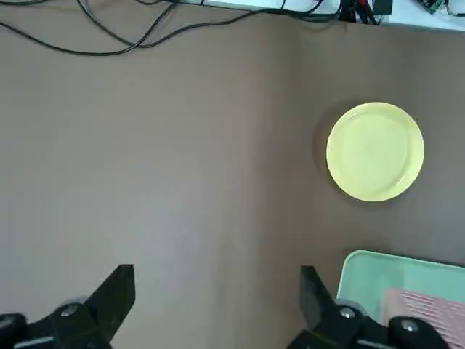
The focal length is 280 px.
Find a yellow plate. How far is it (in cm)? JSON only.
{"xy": [375, 150], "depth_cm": 54.0}
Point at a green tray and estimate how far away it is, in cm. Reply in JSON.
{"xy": [370, 273], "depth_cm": 55.3}
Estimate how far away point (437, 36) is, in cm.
53.4
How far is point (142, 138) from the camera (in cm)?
53.6
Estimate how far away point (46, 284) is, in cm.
54.6
